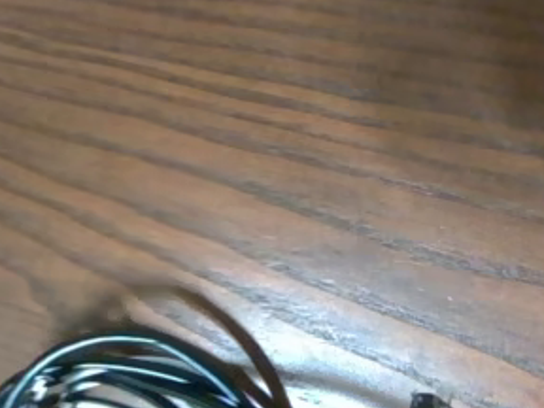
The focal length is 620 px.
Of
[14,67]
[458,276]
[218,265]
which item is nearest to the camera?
[458,276]

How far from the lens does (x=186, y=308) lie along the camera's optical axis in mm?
191

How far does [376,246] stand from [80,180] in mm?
100

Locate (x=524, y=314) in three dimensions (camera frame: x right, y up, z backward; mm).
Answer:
(64, -28, -160)

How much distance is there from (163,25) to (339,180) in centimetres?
7.2

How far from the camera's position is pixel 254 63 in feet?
0.59

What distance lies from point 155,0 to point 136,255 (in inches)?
3.14

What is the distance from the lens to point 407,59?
0.547 ft

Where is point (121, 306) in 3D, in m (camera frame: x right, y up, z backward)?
(-0.050, -0.034, -0.199)

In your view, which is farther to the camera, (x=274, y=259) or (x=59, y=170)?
(x=59, y=170)

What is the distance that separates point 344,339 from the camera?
176mm

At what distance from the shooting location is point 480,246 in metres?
0.16

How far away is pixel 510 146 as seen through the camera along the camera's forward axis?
0.524ft

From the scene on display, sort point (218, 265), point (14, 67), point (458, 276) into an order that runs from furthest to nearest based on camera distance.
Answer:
point (14, 67) > point (218, 265) > point (458, 276)

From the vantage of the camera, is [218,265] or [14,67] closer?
[218,265]

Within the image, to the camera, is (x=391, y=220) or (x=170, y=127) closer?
(x=391, y=220)

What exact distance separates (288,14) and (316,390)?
0.355ft

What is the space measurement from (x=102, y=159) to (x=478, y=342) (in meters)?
0.13

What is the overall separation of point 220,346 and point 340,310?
0.04m

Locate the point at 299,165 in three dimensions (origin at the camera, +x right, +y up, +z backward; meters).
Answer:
(0.007, 0.011, -0.178)

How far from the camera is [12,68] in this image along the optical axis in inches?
8.22

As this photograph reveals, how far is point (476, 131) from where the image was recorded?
162 millimetres

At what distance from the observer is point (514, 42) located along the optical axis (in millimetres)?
159
